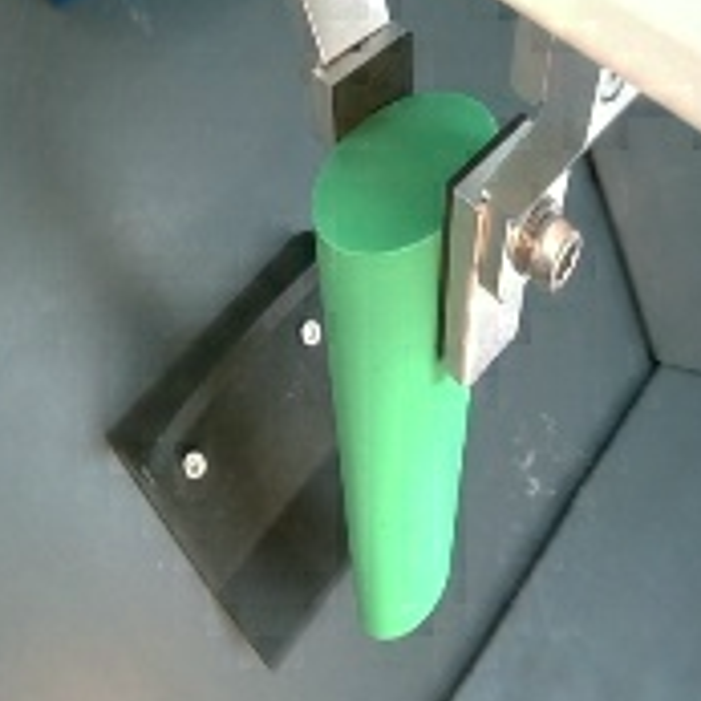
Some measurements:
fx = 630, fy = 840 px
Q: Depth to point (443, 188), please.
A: Somewhere near 12.2cm.
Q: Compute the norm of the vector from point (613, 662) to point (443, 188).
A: roughly 34.8cm
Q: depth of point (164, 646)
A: Approximately 30.1cm.
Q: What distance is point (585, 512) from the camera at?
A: It's about 42.4cm away.
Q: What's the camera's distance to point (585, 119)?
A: Its depth is about 10.5cm.
